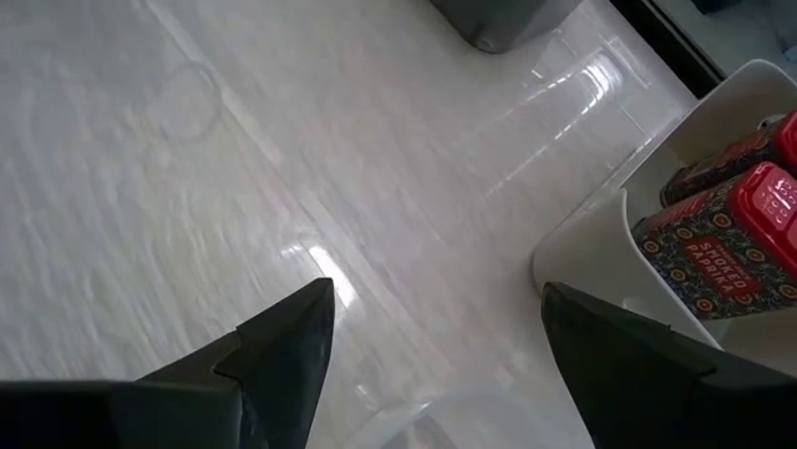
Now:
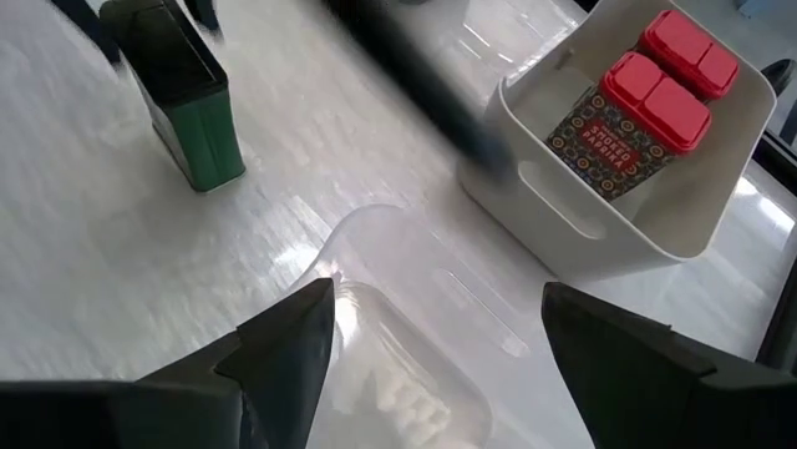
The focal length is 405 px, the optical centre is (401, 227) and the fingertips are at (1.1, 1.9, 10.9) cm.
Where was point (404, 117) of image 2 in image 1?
[474, 195]
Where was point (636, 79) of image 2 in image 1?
[778, 203]
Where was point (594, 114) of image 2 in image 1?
[711, 230]
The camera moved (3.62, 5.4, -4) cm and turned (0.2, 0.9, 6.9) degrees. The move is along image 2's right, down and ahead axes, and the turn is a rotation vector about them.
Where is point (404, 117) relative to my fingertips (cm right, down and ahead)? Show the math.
Match in image 1: (474, 195)
Lens distortion: small
Without the rotation = (474, 195) rotated by (-0.2, -0.9, -6.9) degrees = (463, 188)
Parallax in y = 188 − 117 = 71 px
Pixels from centre = 188 − 227 = -39 px
Depth = (focal length × move down − pixels from centre × move ahead) / parallax = (405 × 5.4 − (-39) × (-4)) / 71 = (2187 − 156) / 71 = 2031 / 71 = 28.6 cm
Right of the camera = (x − centre x) × depth / focal length = (404 − 401) × 28.6 / 405 = 0.2 cm
Down from the camera = (y − centre y) × depth / focal length = (117 − 227) × 28.6 / 405 = -7.8 cm
Offset = (right, down, depth) − fingertips = (0.2, -7.8, 28.6) − (1.1, 1.9, 10.9) = (-0.9, -9.7, 17.7) cm
Between the fingers? no
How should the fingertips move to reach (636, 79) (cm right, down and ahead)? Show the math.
Match in image 1: (778, 203)
Lens distortion: small
Without the rotation = (778, 203) rotated by (-0.2, -0.9, -6.9) degrees = (761, 161)
Parallax in x = 761 − 636 = 125 px
Pixels from centre = 761 − 401 = 360 px
Depth = (focal length × move right − pixels from centre × move ahead) / parallax = (405 × 3.62 − 360 × (-4)) / 125 = (1466.1 − (-1440)) / 125 = 2906.1 / 125 = 23.2 cm
Right of the camera ≈ 13.7 cm
Down from the camera ≈ -8.6 cm
Offset = (right, down, depth) − fingertips = (13.7, -8.6, 23.2) − (1.1, 1.9, 10.9) = (12.6, -10.5, 12.3) cm
Between the fingers? no
